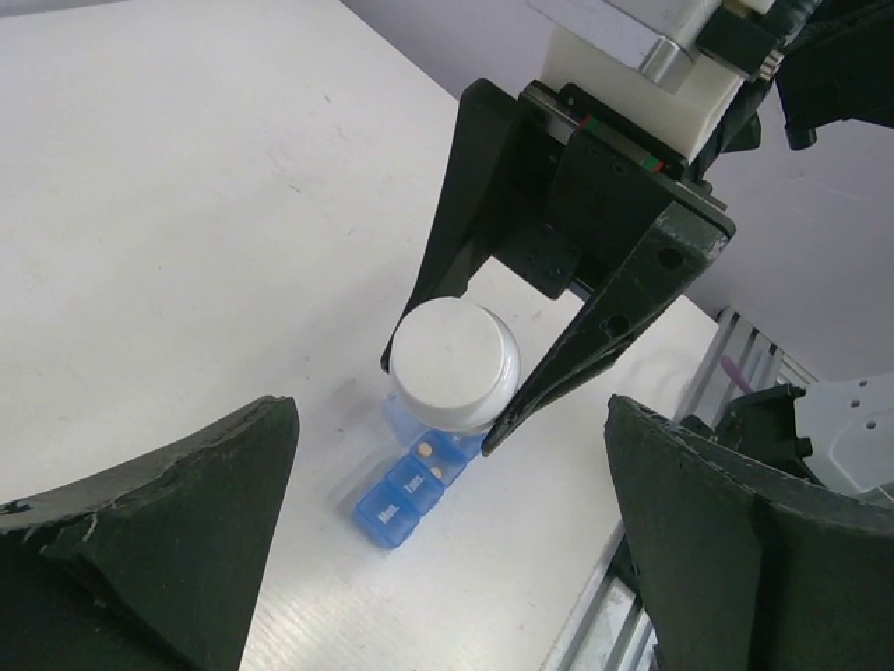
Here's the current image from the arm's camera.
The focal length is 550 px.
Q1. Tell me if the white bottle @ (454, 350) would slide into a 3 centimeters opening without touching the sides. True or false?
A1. False

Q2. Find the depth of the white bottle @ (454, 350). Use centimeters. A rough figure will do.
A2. 19 centimeters

